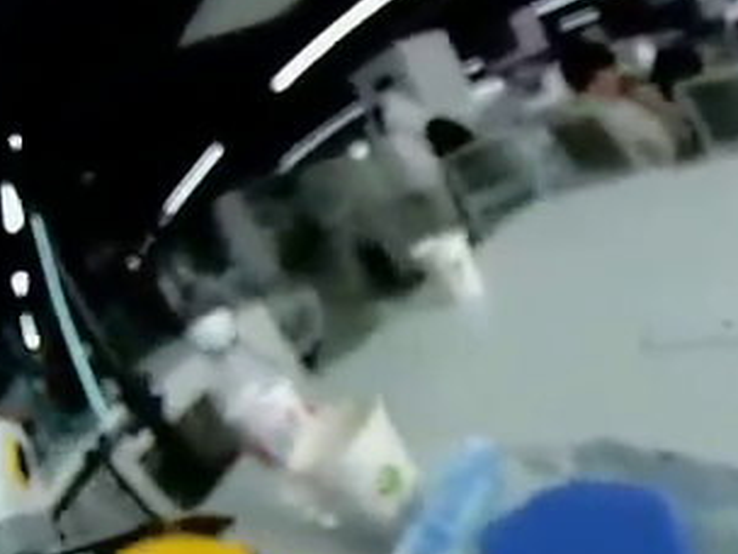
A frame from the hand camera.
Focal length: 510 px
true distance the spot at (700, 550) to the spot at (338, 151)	16.6 feet
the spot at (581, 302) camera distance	1.6 feet
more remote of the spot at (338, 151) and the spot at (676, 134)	the spot at (338, 151)
